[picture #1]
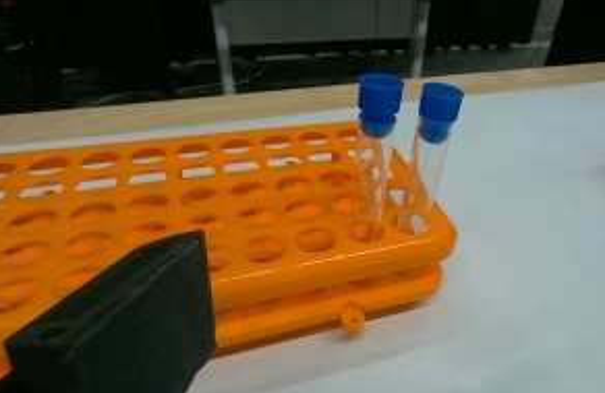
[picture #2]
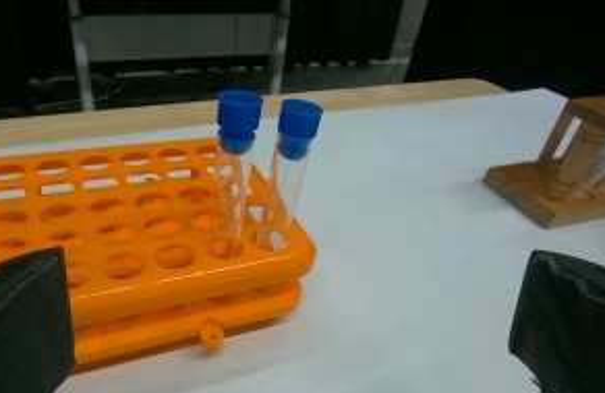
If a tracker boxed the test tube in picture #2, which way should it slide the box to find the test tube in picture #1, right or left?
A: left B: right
B
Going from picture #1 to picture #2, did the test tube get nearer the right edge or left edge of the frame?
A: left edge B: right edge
A
